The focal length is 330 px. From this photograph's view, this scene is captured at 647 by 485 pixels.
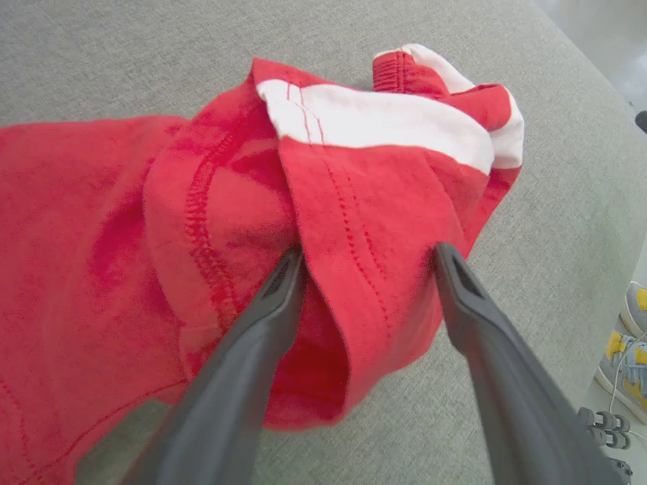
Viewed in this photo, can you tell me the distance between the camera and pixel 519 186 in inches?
8.55

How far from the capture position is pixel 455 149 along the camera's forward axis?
13.4 centimetres

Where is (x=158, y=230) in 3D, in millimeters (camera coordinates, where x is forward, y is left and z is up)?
(108, 51, 4)

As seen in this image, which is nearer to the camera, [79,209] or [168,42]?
[79,209]

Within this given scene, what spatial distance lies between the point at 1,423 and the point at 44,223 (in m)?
0.07

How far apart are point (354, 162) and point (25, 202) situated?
0.425 feet

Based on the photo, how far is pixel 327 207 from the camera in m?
0.10

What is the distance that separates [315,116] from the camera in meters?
0.12

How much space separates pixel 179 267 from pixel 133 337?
0.124 feet

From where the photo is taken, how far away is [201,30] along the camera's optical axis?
18.8 cm

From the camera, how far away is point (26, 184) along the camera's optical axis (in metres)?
0.14

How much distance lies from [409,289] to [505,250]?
0.429 ft

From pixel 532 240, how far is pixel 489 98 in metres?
0.11

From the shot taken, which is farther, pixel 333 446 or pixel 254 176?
pixel 333 446

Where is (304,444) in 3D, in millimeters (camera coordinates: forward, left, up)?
(143, 8, -85)

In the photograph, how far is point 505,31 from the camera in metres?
0.27

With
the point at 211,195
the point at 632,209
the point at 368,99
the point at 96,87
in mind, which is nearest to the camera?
the point at 211,195

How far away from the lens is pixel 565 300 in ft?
0.68

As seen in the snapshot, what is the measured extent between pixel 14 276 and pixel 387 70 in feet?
0.61

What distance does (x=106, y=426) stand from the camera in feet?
0.41

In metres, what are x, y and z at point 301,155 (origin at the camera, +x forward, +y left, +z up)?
(0.108, 0.007, 0.028)

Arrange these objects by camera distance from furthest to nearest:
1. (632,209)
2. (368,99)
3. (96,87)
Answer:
(632,209) → (96,87) → (368,99)

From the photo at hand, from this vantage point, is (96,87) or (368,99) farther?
(96,87)
